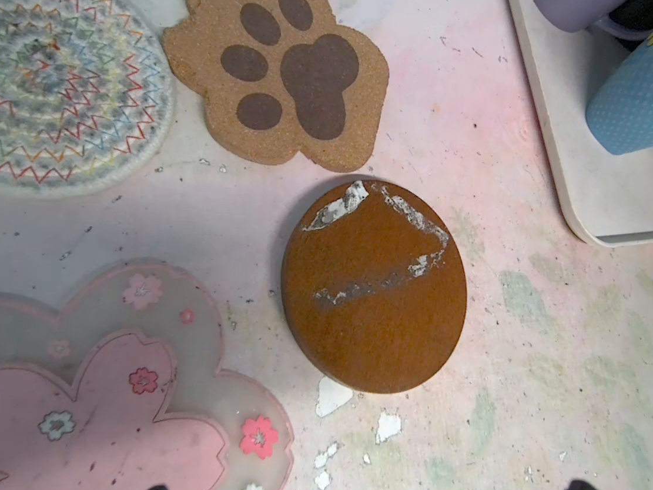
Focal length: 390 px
Ranking the cork paw coaster at (281, 69) and the translucent pink flower mat at (60, 423) by depth, the farther comes out as the cork paw coaster.
The direct distance between the white-scuffed amber disc at (372, 283) and the cork paw coaster at (281, 69) works out to 12.3 cm.
The white-scuffed amber disc at (372, 283) is at a depth of 21.1 cm.
The depth of the spot at (608, 293) is 28.6 cm.
